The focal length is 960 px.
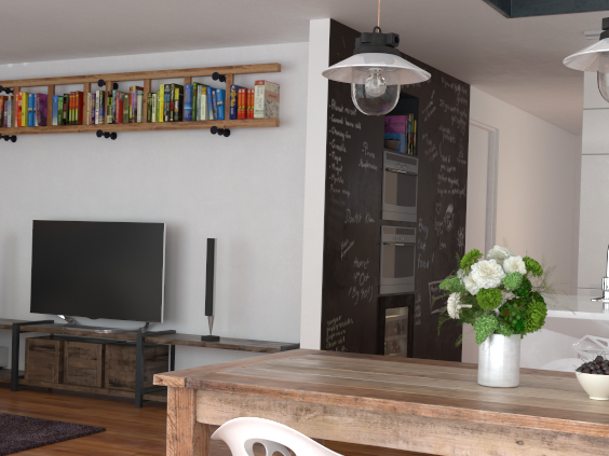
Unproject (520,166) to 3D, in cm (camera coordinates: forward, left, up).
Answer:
(920, -210, 60)

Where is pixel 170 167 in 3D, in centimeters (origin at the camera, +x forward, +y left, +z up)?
(696, 96, 43)

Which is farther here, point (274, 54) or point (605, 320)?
point (274, 54)

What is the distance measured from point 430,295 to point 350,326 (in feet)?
4.41

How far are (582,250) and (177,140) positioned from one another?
2.95 m

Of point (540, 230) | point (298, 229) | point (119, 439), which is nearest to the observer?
point (119, 439)

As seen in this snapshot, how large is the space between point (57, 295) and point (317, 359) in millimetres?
4100

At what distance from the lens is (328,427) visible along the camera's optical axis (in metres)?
2.81

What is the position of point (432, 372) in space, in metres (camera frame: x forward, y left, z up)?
(3.27, -0.44, -0.50)

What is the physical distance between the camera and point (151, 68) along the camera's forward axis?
7066 millimetres

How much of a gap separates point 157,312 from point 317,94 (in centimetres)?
203

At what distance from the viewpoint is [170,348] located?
6.92 meters

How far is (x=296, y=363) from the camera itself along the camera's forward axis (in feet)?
11.2

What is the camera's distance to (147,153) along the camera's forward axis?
707 cm

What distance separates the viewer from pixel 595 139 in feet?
21.1

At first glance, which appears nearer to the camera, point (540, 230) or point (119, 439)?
point (119, 439)

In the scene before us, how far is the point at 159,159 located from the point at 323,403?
4502 millimetres

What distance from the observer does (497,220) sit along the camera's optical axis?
8.60 metres

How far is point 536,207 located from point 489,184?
4.31ft

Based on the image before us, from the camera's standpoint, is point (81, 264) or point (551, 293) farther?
point (81, 264)

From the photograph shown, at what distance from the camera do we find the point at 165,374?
3.08m

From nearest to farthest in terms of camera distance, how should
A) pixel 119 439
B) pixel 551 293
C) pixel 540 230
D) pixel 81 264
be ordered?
pixel 551 293 → pixel 119 439 → pixel 81 264 → pixel 540 230

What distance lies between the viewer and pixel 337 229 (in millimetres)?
5855
